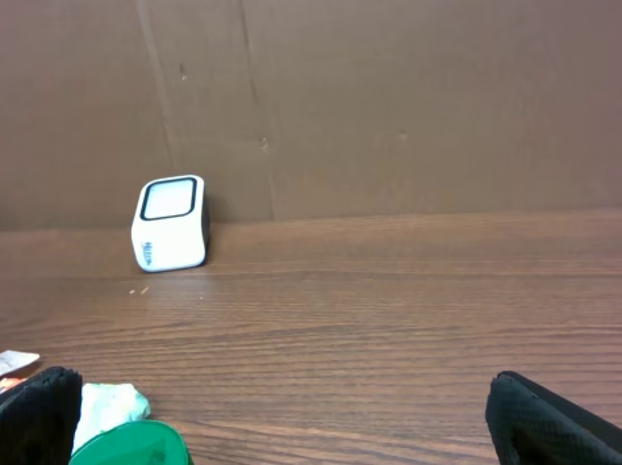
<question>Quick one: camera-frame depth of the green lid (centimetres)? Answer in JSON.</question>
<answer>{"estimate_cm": 20.9}</answer>
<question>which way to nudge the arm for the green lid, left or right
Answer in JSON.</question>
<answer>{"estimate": "left"}</answer>
